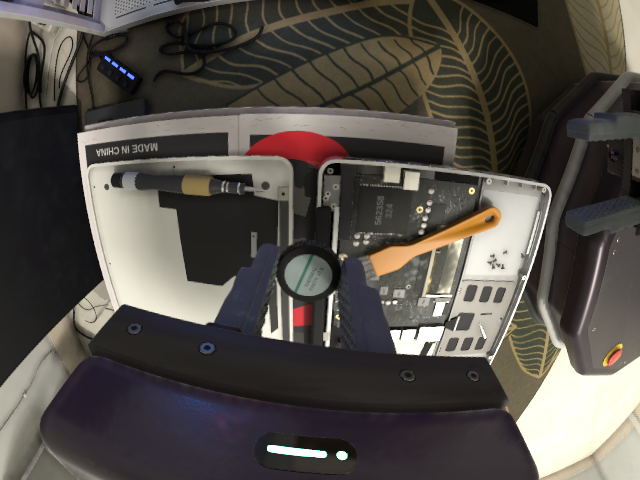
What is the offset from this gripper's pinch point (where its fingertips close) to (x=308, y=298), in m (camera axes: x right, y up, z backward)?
(0.000, -0.017, 0.002)

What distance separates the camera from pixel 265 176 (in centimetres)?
24.9

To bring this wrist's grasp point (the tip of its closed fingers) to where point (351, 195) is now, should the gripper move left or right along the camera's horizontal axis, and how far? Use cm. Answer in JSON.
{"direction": "right", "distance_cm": 3.1}

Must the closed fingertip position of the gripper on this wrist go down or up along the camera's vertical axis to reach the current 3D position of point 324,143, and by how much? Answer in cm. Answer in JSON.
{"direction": "up", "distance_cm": 9.5}

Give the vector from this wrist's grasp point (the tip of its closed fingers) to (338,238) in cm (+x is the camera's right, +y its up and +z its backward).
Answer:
(2.1, 1.6, -8.7)

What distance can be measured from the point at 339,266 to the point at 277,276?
33mm

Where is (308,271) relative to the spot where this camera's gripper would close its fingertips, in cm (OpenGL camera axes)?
(0.0, -0.2, 0.8)

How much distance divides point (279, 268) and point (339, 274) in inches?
1.24

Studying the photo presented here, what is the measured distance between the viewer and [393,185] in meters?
0.237

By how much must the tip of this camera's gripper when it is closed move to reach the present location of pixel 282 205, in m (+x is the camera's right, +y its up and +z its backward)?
(-0.027, 0.045, -0.093)

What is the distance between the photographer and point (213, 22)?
0.356 meters

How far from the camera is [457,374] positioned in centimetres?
7.0

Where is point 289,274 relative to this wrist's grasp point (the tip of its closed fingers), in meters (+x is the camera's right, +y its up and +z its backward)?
(-0.010, -0.003, 0.008)

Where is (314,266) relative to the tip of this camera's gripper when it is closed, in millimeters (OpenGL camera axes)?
(3, 1, 10)

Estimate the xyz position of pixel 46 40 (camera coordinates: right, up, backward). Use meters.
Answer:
(-0.575, 0.419, -0.334)

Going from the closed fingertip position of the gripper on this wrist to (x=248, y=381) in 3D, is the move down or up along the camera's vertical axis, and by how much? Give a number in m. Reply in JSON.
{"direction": "down", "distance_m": 0.016}

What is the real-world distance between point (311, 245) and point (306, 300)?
0.033 m

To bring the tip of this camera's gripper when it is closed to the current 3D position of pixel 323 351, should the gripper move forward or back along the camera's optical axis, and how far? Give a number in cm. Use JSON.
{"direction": "back", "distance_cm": 9.0}

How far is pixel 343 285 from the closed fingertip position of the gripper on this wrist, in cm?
2.8

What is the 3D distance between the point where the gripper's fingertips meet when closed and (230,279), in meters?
0.154
